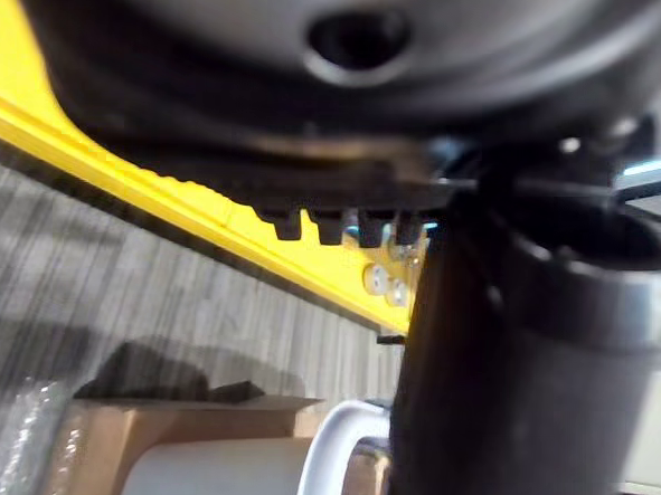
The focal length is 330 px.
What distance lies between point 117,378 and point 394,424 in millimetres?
747

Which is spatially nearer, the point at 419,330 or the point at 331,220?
the point at 419,330

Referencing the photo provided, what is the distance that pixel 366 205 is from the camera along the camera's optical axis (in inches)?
2.98

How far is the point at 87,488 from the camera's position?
1.510ft

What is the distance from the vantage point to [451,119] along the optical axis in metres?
0.048

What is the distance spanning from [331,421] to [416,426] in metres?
0.244

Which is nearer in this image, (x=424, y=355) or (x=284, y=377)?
(x=424, y=355)

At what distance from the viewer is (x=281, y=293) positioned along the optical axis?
1.025 m

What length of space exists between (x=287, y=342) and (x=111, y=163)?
0.709m

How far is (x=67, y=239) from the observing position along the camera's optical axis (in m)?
0.614

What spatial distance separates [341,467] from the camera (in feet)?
0.818

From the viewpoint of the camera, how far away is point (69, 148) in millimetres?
431

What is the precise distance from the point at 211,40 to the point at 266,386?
1007 mm

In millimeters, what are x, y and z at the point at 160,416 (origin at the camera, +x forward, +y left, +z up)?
(473, 237, -237)

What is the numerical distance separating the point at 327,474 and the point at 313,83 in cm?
27.6

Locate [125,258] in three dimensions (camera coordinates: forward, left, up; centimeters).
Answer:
(68.7, 40.0, -2.4)

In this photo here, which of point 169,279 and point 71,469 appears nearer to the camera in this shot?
point 71,469

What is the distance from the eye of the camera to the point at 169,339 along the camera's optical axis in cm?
73.6

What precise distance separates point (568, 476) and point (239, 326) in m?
0.905

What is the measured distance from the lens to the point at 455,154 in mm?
54

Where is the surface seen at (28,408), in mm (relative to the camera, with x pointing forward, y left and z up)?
(536, 472, -253)

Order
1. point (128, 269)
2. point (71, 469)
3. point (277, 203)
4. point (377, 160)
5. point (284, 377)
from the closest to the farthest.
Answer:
point (377, 160)
point (277, 203)
point (71, 469)
point (128, 269)
point (284, 377)

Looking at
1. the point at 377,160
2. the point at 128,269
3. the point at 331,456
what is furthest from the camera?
the point at 128,269
